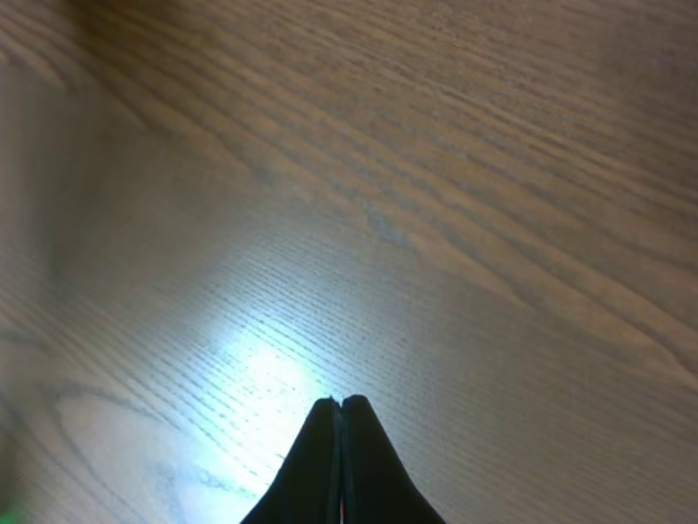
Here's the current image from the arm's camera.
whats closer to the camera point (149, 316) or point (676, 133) Point (676, 133).
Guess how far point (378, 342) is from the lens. ~28.6 centimeters.
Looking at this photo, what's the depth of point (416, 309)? ~27.9 centimeters.
